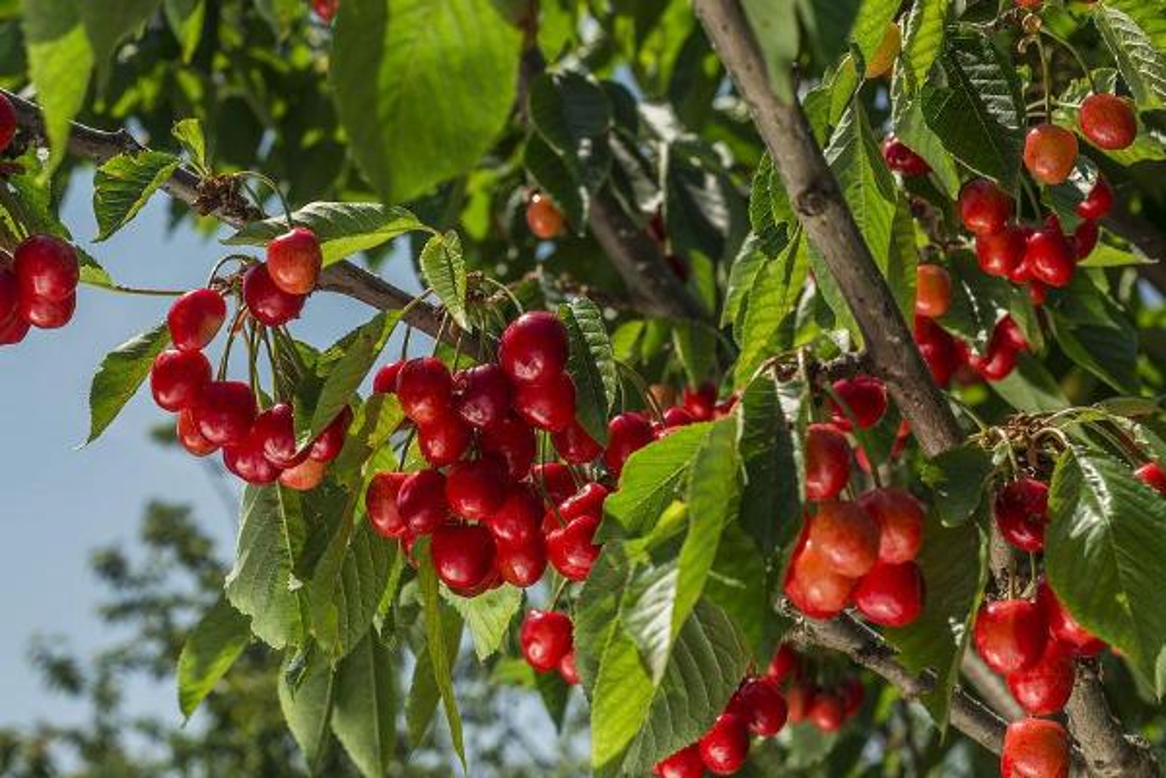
[request] How wide does the hand have to open to take the cluster of cherries seen at column 238, row 399?
[A] 1.6 centimeters
[B] 7.1 centimeters
[C] 3.4 centimeters
[reply] [B] 7.1 centimeters
[request] Looking at the picture, what's the actual width of the cherry seen at column 1044, row 681?
[reply] 2.4 centimeters.
[request] How far would I have to move to get from the cherry seen at column 1044, row 681 to the cluster of cherries seen at column 238, row 399 in a straight line?
[A] 8.6 centimeters
[B] 29.6 centimeters
[C] 54.9 centimeters
[D] 15.9 centimeters
[reply] [B] 29.6 centimeters
[request] What's the overall length of the ripe cherry seen at column 826, row 461?
[reply] 2.2 centimeters.
